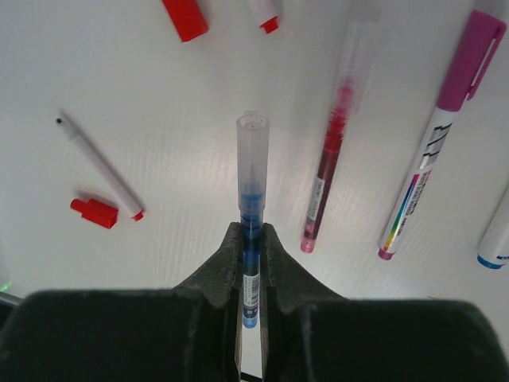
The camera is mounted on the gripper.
How long is the red cap seen at (94, 210) from one end to the other? Round it.
0.04 meters
What's the depth to the magenta-capped pen seen at (483, 32)? Round it.
0.13 meters
Measure the magenta-capped pen seen at (483, 32) to the red cap seen at (94, 210), straight line. Round it.
0.26 meters
